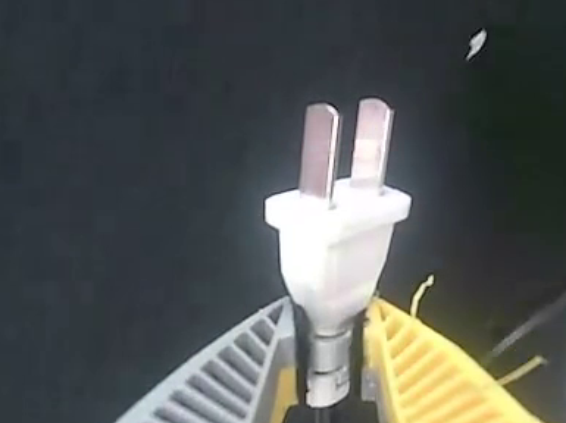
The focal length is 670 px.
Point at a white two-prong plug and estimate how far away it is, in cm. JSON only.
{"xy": [334, 225], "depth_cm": 11.7}
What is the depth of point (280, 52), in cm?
17.6
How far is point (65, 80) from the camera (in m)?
0.180
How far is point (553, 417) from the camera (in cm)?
20.1
